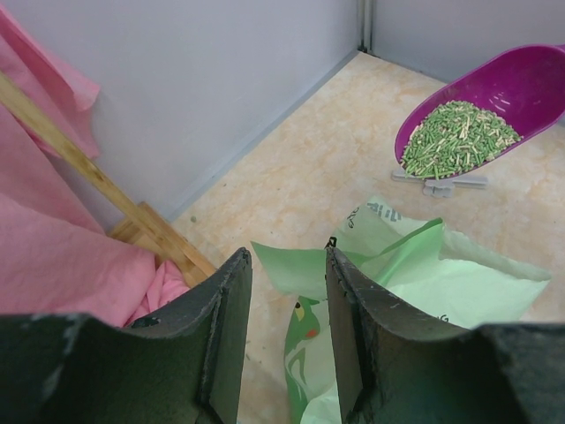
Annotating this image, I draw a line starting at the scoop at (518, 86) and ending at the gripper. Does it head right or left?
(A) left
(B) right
A
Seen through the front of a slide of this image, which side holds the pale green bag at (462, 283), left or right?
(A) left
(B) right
B
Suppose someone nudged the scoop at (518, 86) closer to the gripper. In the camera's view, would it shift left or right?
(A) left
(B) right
A
